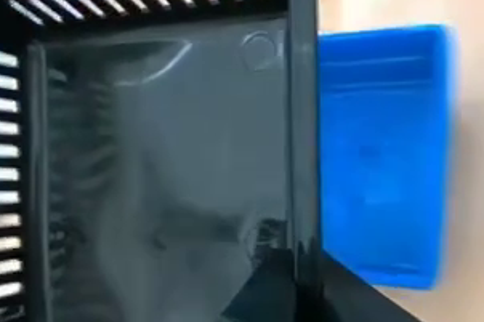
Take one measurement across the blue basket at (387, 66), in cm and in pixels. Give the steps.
Real span ≈ 15.0 cm
Edges: (385, 29), (385, 284)
Span in the image = 284 − 29 = 255 px
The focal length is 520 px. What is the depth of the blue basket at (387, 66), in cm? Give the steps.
Distance = focal length × real span ÷ span in the image = 520 × 15.0 ÷ 255 = 30.6 cm
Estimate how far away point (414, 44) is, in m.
0.313
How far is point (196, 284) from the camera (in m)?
0.173
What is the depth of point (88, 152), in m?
0.189
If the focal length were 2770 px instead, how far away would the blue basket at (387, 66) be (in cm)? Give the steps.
Distance = focal length × real span ÷ span in the image = 2770 × 15.0 ÷ 255 = 162.9 cm
